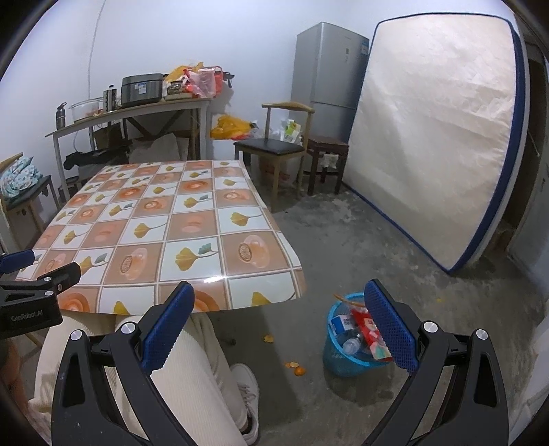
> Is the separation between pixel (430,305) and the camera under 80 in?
yes
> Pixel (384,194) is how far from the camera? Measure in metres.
~1.487 m
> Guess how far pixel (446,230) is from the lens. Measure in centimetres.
~97.5 cm
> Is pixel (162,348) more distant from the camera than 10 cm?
no
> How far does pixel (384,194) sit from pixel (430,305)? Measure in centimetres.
~95.7 cm
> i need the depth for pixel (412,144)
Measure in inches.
~46.4 in
